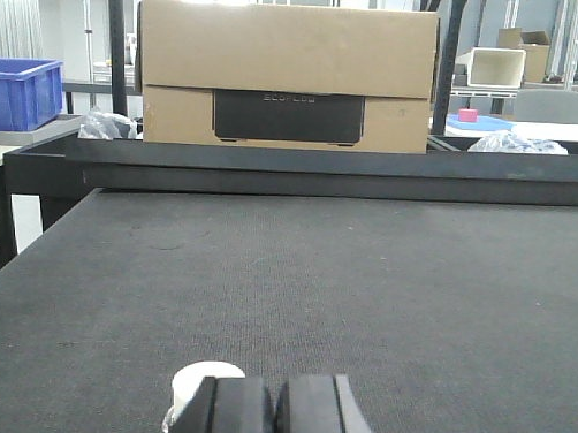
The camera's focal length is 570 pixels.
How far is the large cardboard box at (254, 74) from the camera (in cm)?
97.8
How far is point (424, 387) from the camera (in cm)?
41.4
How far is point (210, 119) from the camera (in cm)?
97.1
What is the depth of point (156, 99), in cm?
95.6
